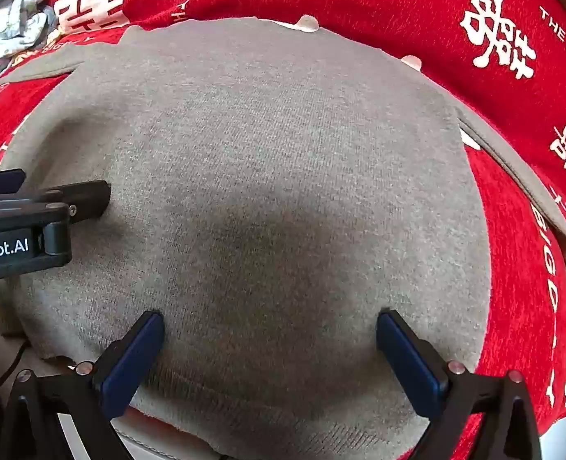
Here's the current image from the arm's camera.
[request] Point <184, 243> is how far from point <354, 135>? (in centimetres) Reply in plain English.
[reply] About 14.0 cm, straight-line.
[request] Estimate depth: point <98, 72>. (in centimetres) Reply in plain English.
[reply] That's 19.2 cm.
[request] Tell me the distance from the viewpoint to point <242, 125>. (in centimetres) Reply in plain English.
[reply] About 16.5 cm.
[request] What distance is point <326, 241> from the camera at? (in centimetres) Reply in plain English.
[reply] Depth: 14.0 cm.
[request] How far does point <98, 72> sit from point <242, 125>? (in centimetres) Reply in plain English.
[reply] Roughly 21.6 cm.
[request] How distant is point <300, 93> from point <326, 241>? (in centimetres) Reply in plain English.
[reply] Around 13.0 cm, point to point.
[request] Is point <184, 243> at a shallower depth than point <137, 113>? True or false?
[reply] true
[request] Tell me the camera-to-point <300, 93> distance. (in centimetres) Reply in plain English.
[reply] 19.0 cm.
